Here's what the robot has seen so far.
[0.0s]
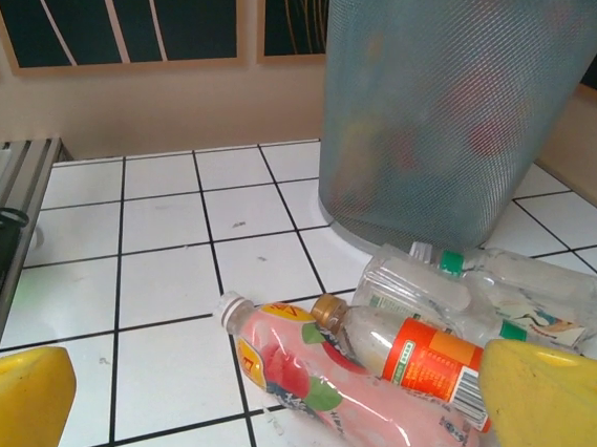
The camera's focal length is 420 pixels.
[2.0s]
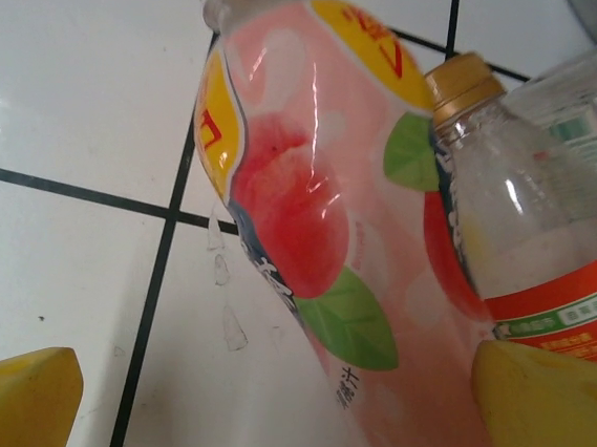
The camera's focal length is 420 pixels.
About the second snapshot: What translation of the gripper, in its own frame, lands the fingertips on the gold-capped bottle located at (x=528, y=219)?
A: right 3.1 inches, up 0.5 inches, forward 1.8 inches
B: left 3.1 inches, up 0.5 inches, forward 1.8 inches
A
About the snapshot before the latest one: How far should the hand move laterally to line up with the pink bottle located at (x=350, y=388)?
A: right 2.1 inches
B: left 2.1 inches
A
